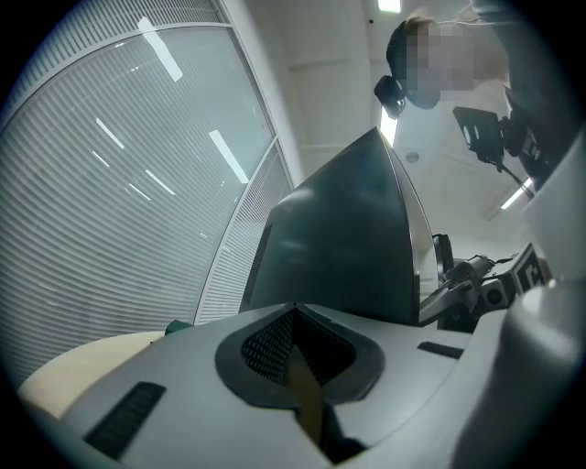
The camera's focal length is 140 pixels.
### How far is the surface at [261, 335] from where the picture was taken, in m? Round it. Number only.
0.07

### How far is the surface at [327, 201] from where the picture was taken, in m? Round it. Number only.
0.17

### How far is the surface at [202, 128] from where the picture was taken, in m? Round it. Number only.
0.55

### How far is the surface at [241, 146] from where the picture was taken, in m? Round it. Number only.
0.86

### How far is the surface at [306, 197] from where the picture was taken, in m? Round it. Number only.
0.22

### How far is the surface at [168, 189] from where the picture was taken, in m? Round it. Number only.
0.46

